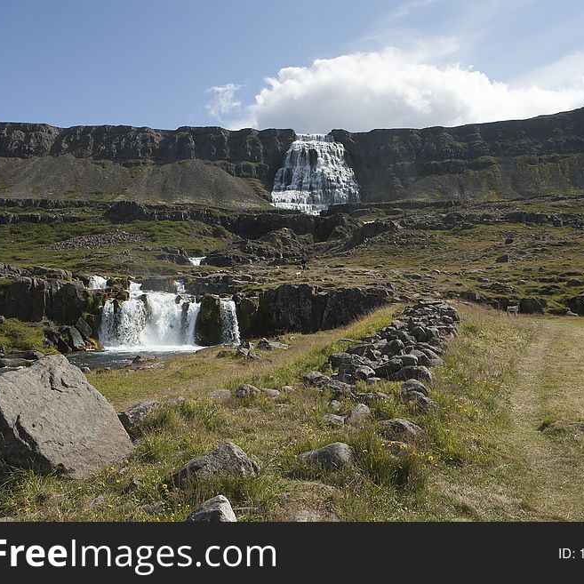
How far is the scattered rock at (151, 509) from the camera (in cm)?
614.5
